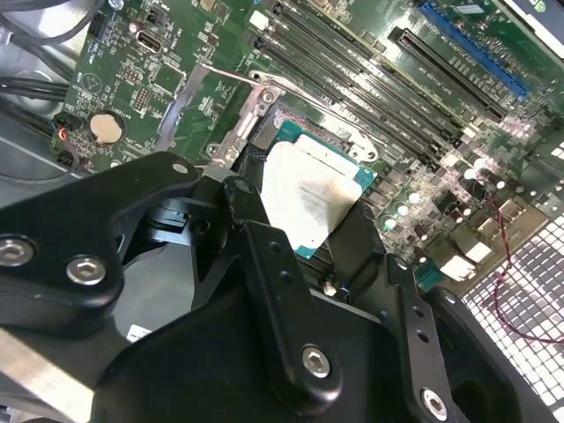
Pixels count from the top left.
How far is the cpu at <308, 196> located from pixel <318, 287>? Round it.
about 17 centimetres
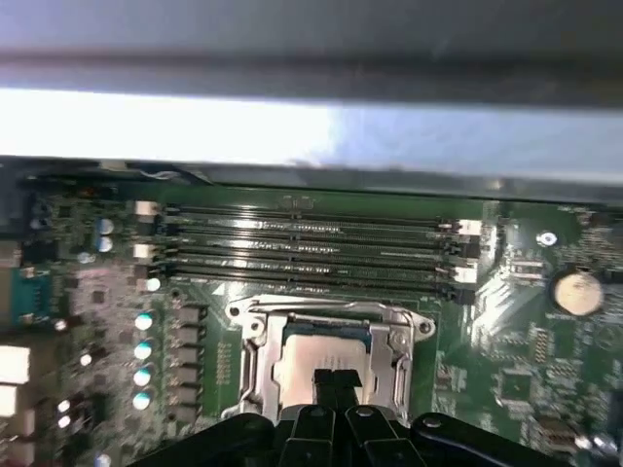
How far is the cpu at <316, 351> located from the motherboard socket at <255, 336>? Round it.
about 3 centimetres
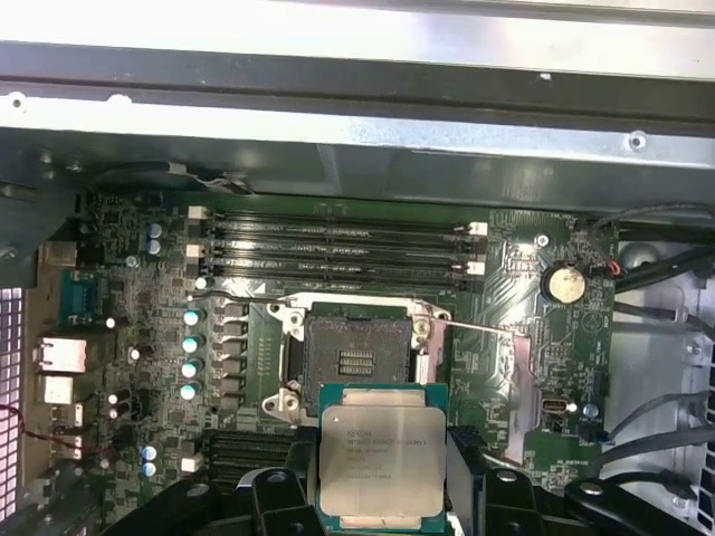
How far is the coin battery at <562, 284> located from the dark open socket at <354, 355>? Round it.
about 12 centimetres
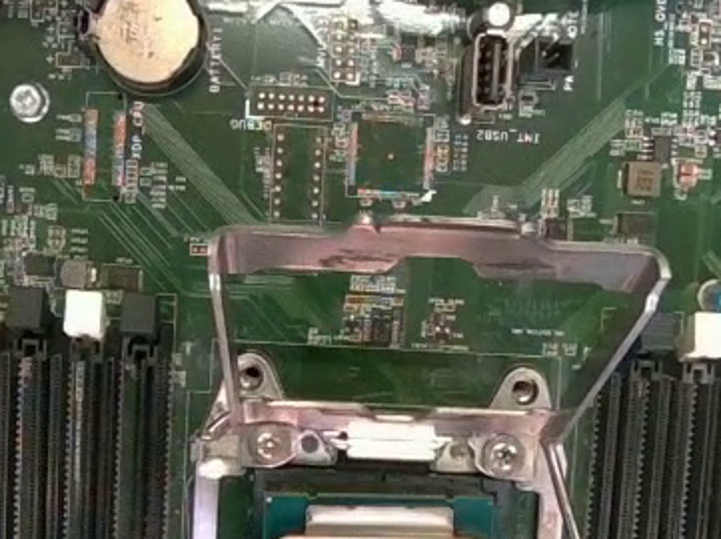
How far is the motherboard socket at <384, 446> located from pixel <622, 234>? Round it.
about 7 centimetres
